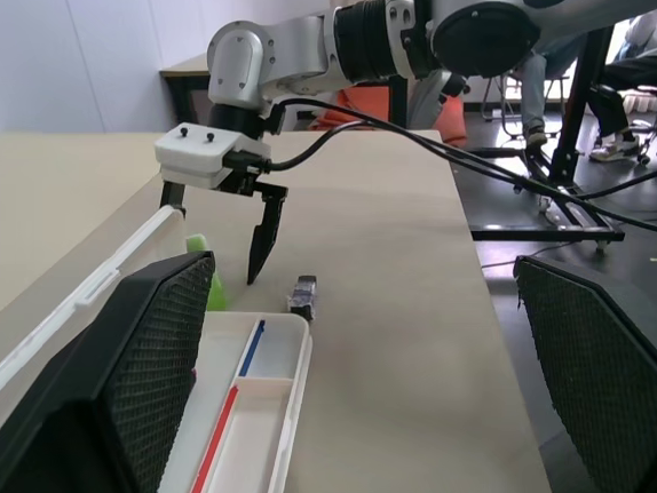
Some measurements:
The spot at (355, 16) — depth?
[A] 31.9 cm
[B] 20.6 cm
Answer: [A] 31.9 cm
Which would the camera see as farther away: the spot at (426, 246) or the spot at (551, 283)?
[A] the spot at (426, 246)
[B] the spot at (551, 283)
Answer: [A] the spot at (426, 246)
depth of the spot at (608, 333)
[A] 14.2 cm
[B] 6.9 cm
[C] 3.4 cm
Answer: [B] 6.9 cm
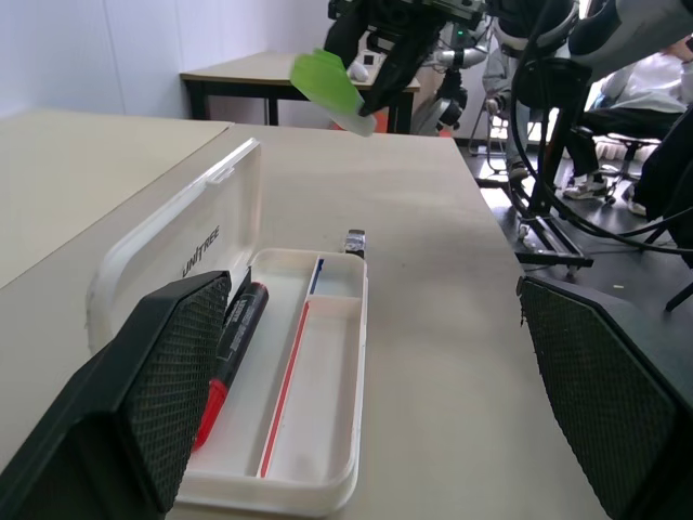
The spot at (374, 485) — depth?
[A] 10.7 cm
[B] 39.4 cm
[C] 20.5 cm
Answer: [C] 20.5 cm
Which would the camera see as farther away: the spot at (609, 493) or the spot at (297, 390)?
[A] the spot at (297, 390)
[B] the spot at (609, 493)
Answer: [A] the spot at (297, 390)
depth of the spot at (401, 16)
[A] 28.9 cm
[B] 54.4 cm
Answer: [A] 28.9 cm
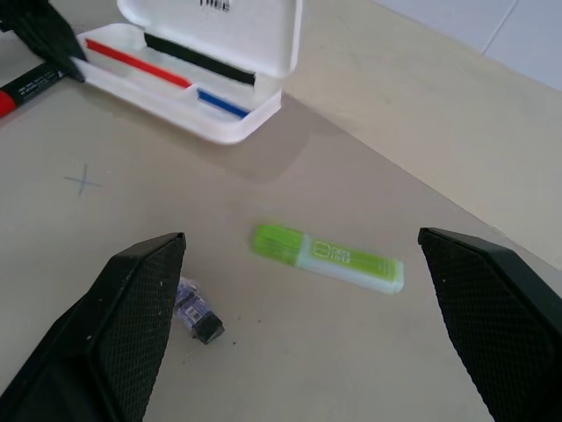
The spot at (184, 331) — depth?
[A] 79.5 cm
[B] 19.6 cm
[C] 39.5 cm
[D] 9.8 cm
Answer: [B] 19.6 cm
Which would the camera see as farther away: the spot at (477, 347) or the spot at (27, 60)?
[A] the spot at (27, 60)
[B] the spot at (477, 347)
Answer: [A] the spot at (27, 60)
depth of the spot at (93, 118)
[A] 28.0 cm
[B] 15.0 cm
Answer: [A] 28.0 cm
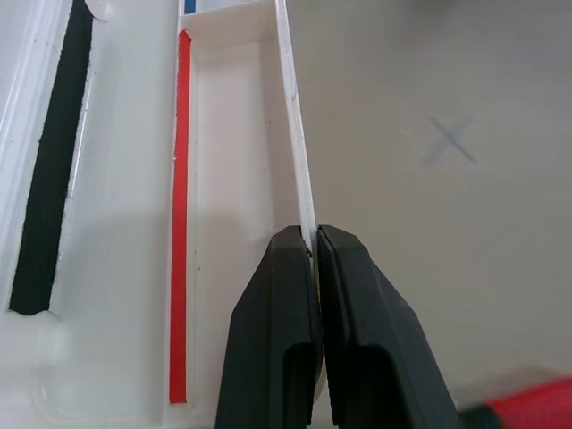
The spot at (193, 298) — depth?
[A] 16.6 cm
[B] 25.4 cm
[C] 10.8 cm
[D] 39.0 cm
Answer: [C] 10.8 cm
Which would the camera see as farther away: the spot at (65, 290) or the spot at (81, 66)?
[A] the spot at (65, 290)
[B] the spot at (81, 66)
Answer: [B] the spot at (81, 66)
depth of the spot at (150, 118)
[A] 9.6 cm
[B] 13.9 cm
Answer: [B] 13.9 cm
